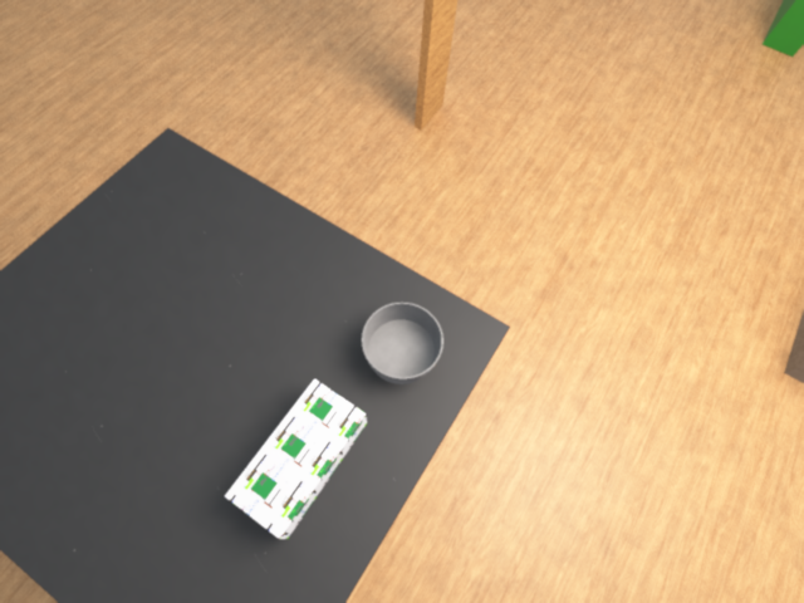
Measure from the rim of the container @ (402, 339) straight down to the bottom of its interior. 2 inches
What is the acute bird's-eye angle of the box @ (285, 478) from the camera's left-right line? 57°
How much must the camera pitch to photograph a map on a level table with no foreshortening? 25°
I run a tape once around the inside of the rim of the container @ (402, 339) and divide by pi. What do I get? 5 inches
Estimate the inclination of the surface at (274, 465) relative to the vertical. 90°
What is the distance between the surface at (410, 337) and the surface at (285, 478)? 13 inches
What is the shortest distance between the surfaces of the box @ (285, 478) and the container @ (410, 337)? 3 inches
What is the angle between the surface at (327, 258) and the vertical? 90°
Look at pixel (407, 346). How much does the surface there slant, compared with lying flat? 0°
